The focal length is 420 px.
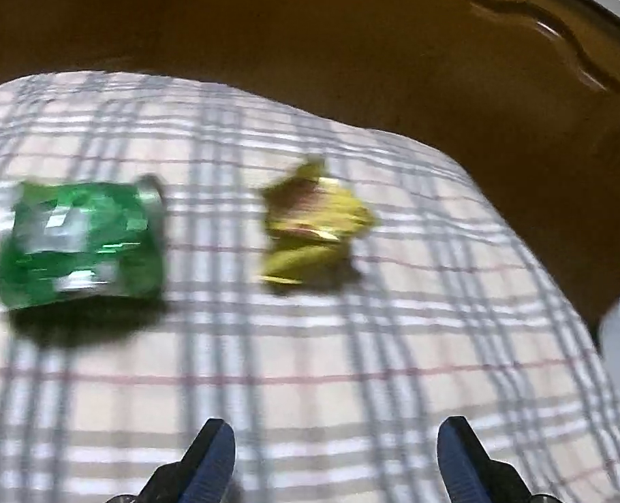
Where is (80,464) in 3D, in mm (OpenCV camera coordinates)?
(-84, 72, 121)

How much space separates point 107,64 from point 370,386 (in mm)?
1413

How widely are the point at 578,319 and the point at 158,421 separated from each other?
27.0 centimetres

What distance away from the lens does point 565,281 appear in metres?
0.668

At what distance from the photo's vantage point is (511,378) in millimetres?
208

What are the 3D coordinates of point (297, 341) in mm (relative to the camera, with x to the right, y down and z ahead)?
(-6, 41, 190)

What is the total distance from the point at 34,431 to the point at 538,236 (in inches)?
30.24

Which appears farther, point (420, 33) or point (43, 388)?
point (420, 33)

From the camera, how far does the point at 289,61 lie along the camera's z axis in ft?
3.093

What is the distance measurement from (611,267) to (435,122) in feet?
1.371

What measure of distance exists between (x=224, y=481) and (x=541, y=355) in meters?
0.214

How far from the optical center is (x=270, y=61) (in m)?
0.980

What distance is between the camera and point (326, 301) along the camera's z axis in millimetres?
212

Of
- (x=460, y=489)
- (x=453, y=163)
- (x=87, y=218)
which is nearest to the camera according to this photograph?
(x=460, y=489)

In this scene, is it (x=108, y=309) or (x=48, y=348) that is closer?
(x=48, y=348)

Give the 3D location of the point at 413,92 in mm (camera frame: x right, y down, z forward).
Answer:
(195, -315, 763)

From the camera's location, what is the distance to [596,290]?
62.8cm

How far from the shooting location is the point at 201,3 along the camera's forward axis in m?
1.065

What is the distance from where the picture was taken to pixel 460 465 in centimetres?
8.7

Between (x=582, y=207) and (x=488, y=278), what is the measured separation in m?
0.489

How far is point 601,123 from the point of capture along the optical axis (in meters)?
0.537

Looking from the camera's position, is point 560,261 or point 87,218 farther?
point 560,261

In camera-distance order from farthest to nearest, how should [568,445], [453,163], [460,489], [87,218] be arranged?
[453,163] → [568,445] → [87,218] → [460,489]
